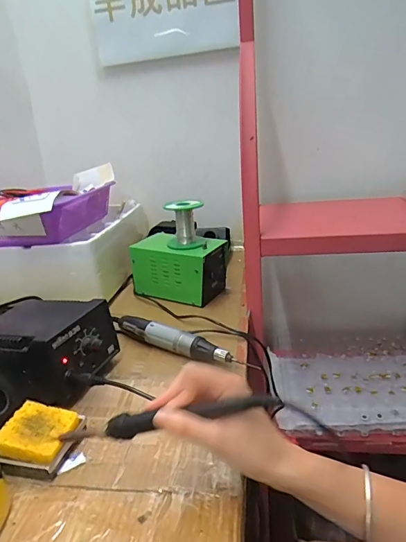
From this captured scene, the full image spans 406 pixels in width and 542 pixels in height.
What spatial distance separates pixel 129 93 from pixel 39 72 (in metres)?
0.206

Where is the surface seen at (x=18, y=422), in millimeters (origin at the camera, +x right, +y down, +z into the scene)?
(-185, 152, 405)

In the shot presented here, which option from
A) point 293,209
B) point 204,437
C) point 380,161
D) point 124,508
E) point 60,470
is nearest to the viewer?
point 204,437

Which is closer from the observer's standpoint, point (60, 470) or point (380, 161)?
point (60, 470)

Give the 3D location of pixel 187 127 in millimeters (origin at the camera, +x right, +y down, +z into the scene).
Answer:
(-31, -281, 791)

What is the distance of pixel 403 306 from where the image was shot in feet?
3.189

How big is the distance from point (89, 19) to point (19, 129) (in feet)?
0.931

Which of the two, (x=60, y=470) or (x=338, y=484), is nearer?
(x=338, y=484)

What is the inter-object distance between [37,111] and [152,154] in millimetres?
270

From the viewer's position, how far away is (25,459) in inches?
14.91

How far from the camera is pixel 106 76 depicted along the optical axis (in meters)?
0.833

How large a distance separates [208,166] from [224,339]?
39.9cm

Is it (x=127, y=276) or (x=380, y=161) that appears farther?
(x=380, y=161)

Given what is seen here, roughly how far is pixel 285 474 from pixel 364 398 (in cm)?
50.1

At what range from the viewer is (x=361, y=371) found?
81.2cm

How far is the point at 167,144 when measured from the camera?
0.859 m

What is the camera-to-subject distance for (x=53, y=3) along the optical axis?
77.8 centimetres

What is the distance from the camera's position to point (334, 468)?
32.5 centimetres

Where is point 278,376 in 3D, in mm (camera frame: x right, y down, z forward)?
(151, 211, 811)

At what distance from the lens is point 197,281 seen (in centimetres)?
67.9

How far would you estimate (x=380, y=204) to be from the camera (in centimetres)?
77.6

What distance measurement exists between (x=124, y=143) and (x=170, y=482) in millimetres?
745

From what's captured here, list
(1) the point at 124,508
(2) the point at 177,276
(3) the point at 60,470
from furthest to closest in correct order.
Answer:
(2) the point at 177,276 > (3) the point at 60,470 > (1) the point at 124,508
